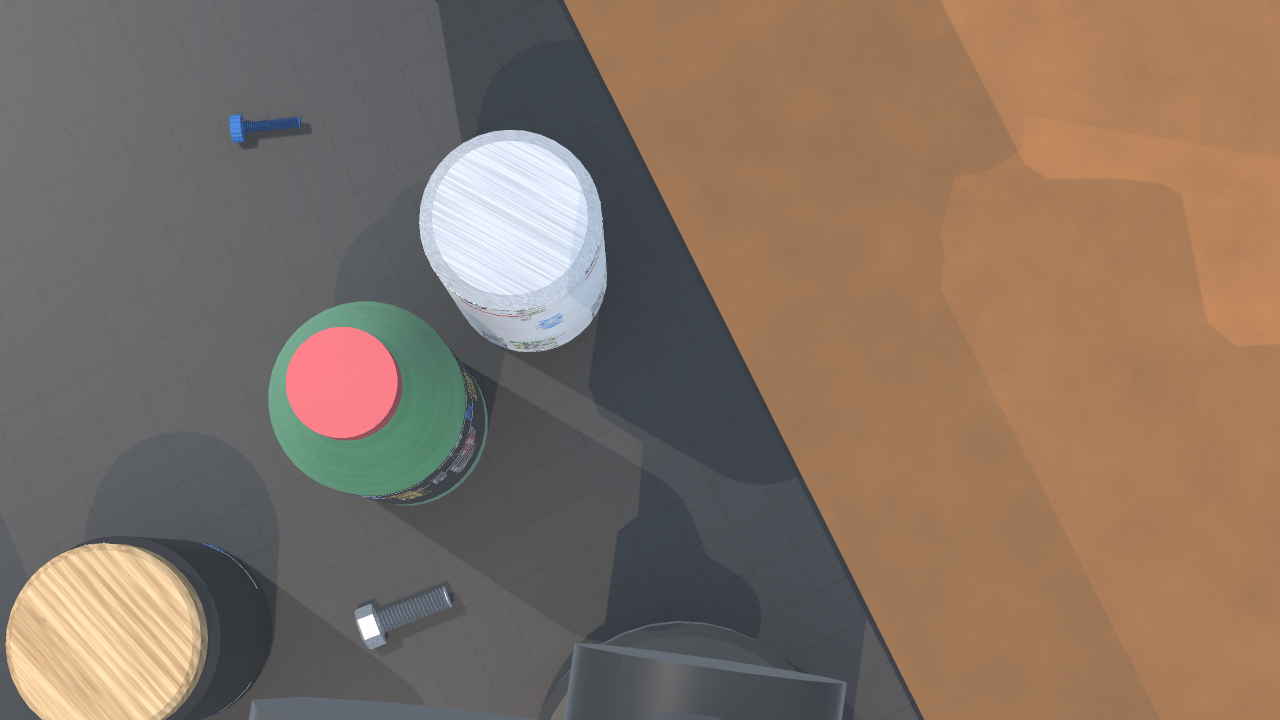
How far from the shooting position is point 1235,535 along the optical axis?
1493 mm

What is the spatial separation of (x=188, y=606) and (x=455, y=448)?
0.092m

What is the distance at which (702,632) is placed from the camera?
0.745 m

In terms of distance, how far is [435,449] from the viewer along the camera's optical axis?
658mm

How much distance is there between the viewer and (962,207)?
1512mm

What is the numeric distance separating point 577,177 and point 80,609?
19.0 cm

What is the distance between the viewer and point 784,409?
4.920ft

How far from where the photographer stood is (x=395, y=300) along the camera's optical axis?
0.789 m

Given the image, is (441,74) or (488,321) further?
(441,74)

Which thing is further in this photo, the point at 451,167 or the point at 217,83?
the point at 217,83

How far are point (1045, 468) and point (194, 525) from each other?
32.65 inches

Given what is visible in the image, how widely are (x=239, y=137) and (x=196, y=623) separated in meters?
0.200

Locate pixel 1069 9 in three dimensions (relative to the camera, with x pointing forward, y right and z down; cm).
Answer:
(152.5, 28.8, -23.5)

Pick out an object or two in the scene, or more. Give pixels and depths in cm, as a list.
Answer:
- can (517,238): 65.5 cm
- jar (138,631): 65.6 cm

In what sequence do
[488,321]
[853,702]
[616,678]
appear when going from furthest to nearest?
[853,702], [488,321], [616,678]

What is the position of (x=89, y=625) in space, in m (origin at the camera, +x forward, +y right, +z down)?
(0.656, -0.159, 0.076)

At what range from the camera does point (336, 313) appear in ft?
2.161

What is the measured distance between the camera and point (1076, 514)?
1.494 metres
